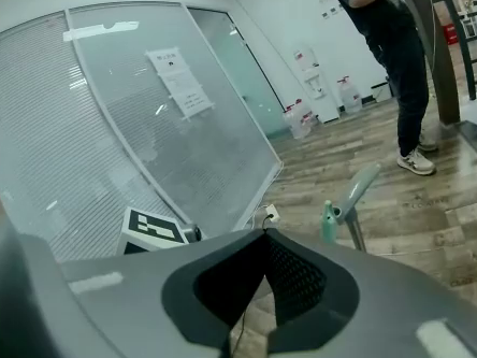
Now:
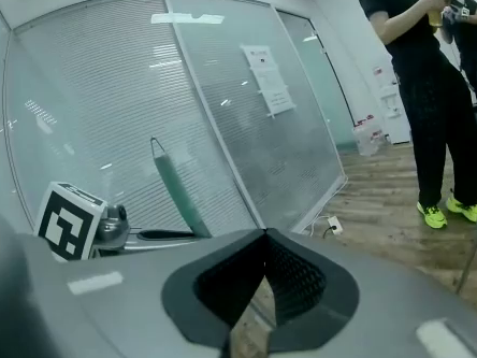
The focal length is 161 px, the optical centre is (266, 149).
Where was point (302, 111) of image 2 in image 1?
[222, 108]
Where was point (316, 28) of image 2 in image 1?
[234, 21]
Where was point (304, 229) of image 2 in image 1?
[246, 223]
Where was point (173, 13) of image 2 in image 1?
[75, 30]
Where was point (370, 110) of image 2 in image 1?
[297, 94]
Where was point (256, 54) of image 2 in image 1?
[163, 58]
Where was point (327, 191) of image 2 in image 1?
[264, 181]
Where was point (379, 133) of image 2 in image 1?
[310, 115]
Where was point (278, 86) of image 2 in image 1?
[192, 87]
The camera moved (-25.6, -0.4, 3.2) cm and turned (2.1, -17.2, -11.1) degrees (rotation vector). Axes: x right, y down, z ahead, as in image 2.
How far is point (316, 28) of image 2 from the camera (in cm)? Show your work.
Same point in image 1: (234, 21)
Lens distortion: too large to triangulate
Estimated depth ≈ 233.1 cm
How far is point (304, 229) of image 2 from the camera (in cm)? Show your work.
Same point in image 1: (246, 223)
Lens distortion: too large to triangulate
Estimated depth ≈ 139.3 cm
